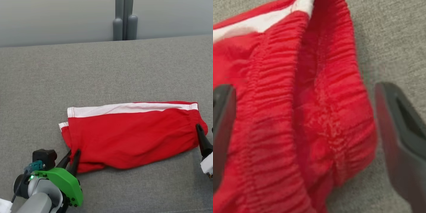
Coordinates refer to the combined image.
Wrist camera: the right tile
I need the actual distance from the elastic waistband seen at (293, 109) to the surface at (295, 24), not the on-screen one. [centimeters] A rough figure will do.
4 centimeters
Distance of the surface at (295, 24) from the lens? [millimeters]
150 millimeters
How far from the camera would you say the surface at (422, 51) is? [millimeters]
157 millimeters
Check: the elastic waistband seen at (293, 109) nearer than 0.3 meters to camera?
yes
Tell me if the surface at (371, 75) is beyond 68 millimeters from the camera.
yes
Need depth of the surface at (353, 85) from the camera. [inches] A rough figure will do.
6 inches
